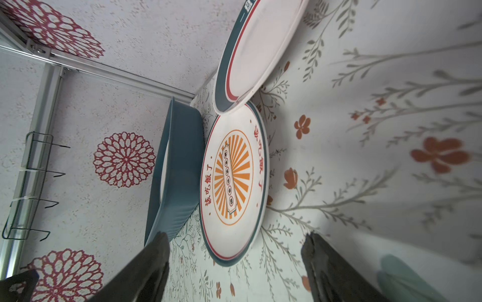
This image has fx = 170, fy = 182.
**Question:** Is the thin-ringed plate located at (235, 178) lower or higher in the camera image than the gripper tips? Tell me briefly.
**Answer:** In the camera image, the thin-ringed plate located at (235, 178) appears higher than the gripper tips.

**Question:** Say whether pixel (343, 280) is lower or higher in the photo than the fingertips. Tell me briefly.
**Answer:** Pixel (343, 280) is lower in the photo.

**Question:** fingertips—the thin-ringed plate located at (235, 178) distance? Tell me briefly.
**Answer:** Around 0.111 m, I'd say.

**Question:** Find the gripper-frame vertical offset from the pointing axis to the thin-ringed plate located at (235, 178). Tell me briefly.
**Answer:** Move 0.037 m down.

